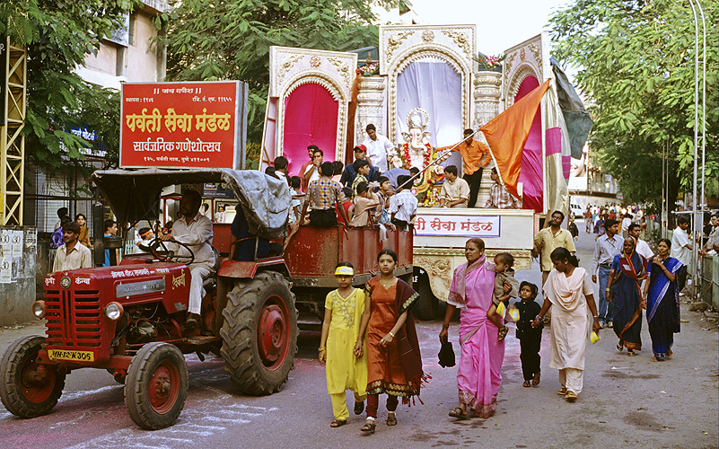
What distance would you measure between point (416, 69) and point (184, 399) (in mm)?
13767

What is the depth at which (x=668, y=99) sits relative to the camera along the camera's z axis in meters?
25.8

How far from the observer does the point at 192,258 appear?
8.02 metres

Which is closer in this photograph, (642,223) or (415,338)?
(415,338)

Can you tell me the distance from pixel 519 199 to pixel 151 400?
31.7 feet

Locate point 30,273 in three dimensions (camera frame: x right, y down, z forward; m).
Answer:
(-5.70, 0.85, 13.46)

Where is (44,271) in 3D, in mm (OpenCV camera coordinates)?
(-6107, 913, 15047)

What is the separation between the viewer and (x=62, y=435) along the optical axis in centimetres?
644

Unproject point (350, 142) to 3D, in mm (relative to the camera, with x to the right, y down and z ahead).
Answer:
(-230, -2101, 19859)

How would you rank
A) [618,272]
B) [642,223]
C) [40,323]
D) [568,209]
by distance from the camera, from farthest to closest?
[642,223] > [568,209] > [40,323] > [618,272]

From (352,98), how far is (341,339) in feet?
44.0

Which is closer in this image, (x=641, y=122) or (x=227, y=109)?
(x=227, y=109)

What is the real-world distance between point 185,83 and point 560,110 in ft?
32.2

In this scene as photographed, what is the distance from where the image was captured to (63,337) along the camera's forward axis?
22.0 ft

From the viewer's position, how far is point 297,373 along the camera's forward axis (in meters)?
9.35

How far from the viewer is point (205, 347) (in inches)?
314

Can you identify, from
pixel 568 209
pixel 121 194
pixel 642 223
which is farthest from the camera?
pixel 642 223

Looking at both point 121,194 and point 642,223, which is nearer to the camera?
point 121,194

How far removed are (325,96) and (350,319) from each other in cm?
1345

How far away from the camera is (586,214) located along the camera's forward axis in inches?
2245

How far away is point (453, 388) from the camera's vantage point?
28.1 ft

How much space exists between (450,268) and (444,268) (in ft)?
0.33

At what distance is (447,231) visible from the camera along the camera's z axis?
13.4m
